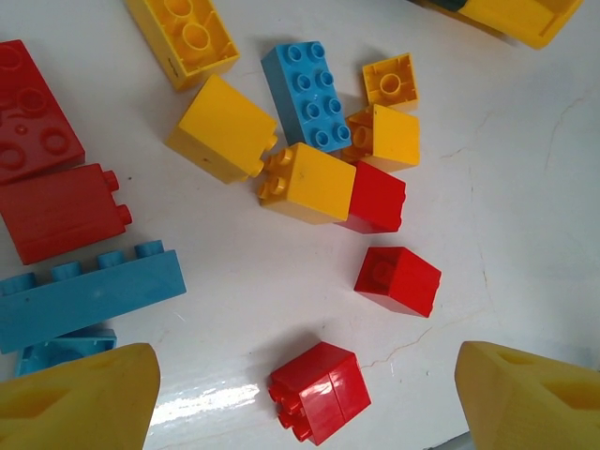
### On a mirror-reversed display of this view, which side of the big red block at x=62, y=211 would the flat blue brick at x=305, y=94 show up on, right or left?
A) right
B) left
B

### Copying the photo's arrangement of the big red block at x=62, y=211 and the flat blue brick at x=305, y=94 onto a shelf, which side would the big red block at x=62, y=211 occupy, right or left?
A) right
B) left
B

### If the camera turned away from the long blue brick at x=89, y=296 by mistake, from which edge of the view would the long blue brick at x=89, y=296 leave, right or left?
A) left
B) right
A

